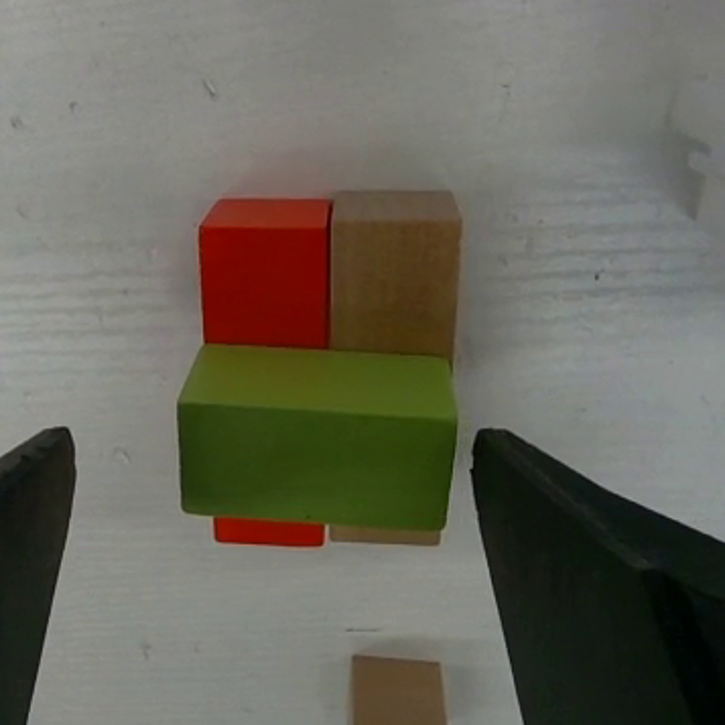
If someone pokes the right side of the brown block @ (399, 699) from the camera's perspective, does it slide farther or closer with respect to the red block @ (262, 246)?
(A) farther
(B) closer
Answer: (B) closer
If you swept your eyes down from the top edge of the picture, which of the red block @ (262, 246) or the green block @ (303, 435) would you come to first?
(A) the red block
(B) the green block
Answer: (A) the red block
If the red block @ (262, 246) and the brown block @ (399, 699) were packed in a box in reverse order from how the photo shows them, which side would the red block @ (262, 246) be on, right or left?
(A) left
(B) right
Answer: (B) right
